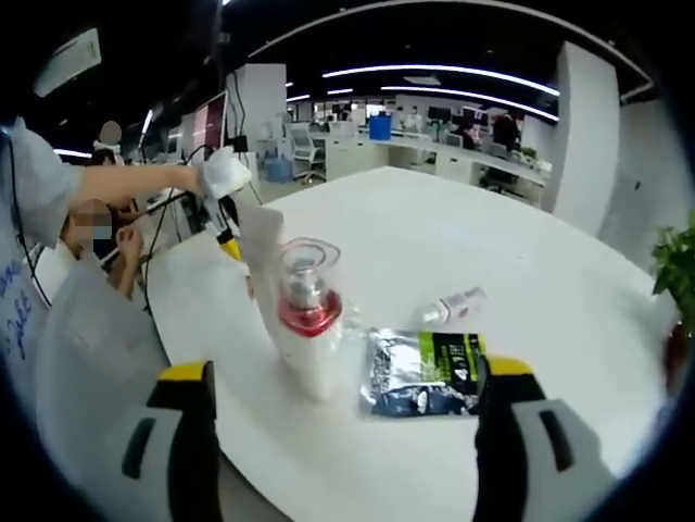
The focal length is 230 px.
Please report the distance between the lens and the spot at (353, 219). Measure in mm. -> About 559mm from the camera.
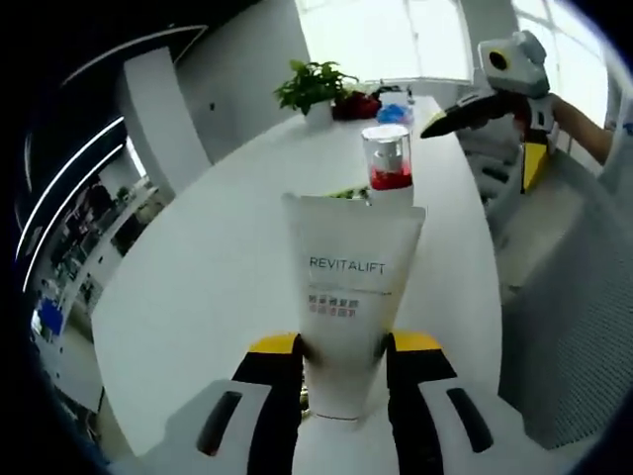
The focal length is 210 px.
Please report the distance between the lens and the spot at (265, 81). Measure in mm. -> About 1774mm from the camera.
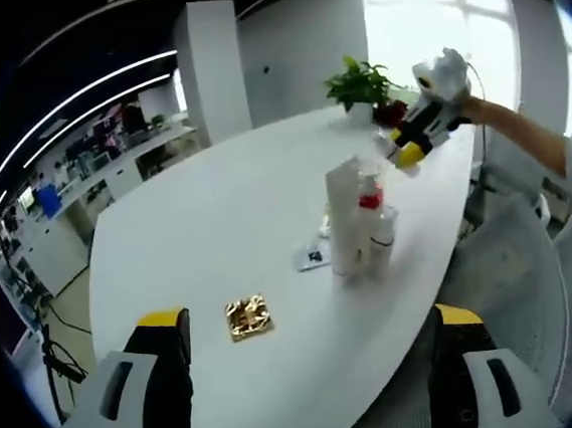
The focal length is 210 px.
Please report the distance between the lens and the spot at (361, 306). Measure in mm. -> About 262mm from the camera.
